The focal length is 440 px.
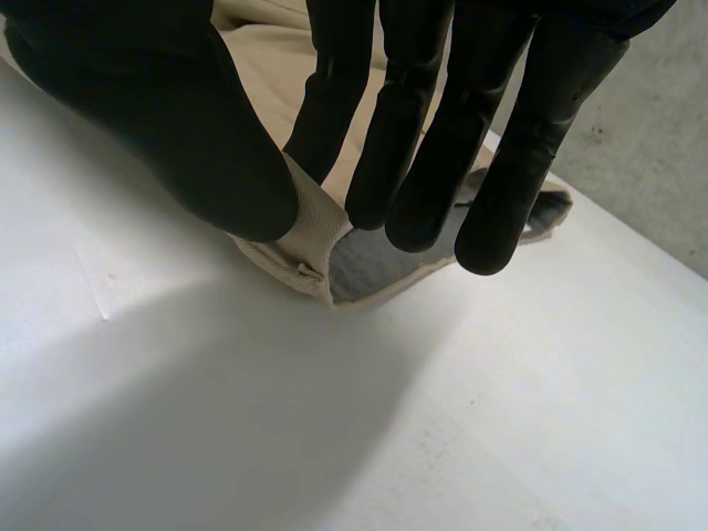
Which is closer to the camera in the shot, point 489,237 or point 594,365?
point 489,237

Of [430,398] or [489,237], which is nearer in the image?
[489,237]

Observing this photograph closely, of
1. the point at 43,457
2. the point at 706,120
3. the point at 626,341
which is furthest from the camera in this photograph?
the point at 706,120

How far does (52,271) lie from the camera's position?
137 mm

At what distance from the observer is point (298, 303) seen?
173 millimetres

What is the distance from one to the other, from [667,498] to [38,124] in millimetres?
320

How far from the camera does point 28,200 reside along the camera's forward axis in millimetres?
153

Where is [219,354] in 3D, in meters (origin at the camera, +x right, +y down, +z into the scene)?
(-0.042, 0.030, 0.141)

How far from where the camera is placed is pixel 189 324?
0.474 feet

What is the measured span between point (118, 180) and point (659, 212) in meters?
0.633

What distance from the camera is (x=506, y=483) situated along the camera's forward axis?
15.5 centimetres

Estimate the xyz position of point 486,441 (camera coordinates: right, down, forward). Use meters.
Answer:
(0.052, 0.069, 0.166)

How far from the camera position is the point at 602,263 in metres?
0.398

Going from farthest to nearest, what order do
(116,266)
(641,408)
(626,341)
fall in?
1. (626,341)
2. (641,408)
3. (116,266)

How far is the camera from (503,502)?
0.489ft

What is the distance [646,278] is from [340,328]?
15.64 inches

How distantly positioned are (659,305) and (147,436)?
0.424m

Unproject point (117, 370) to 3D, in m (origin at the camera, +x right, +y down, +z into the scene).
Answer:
(-0.066, 0.031, 0.123)

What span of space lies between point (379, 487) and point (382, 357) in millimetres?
51

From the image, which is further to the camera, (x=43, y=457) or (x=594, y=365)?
(x=594, y=365)

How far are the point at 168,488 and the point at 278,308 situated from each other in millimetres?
74

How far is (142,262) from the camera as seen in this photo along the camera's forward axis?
0.155 meters

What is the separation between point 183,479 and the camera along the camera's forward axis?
0.110 meters
